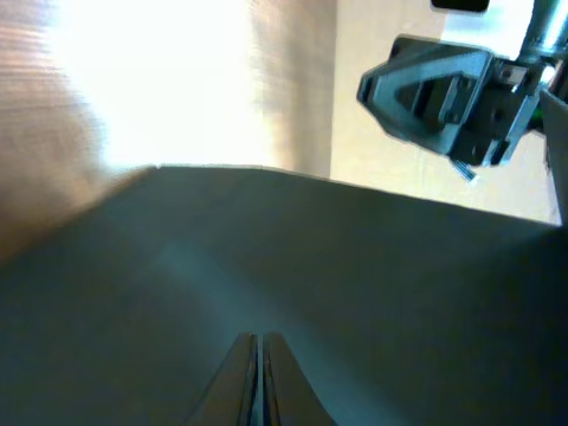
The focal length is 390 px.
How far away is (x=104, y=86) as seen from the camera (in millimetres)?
221

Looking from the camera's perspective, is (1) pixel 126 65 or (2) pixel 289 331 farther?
(1) pixel 126 65

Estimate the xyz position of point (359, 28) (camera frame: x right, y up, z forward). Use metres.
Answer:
(0.158, 0.389, 0.819)

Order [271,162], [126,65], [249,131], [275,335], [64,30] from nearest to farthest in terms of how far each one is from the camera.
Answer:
[275,335], [64,30], [126,65], [249,131], [271,162]

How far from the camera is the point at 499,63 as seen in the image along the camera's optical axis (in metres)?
0.232

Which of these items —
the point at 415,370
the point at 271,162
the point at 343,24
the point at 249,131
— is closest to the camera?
the point at 415,370

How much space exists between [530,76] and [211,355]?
0.782 ft

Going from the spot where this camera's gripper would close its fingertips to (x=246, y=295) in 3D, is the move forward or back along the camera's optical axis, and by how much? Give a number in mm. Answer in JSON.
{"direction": "forward", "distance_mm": 58}

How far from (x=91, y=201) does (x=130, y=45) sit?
10.3cm

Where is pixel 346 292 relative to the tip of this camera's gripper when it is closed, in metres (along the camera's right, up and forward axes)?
(0.030, 0.003, 0.058)

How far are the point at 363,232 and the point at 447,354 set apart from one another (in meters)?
0.073

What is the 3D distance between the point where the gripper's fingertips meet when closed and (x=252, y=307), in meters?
0.052

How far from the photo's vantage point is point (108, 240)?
0.188m

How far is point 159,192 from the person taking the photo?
23.7cm

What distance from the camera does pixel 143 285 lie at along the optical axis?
15.9 cm

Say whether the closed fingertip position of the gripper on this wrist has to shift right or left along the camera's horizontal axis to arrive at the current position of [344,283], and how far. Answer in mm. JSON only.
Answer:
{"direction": "right", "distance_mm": 30}

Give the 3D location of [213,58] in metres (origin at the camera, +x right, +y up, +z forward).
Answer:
(-0.063, 0.137, 0.339)

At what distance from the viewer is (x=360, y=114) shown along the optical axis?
86.3cm

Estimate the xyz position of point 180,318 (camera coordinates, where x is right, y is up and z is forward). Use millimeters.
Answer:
(-39, -40, 141)

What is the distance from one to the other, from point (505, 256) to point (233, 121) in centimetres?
28.9

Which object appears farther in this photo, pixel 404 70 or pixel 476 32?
pixel 476 32

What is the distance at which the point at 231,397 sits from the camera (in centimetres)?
6.2

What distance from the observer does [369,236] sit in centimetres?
18.7

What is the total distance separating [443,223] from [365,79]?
3.40 inches

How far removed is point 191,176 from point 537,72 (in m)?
0.220

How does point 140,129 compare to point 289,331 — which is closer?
point 289,331

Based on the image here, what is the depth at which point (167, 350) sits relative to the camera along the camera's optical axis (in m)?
0.129
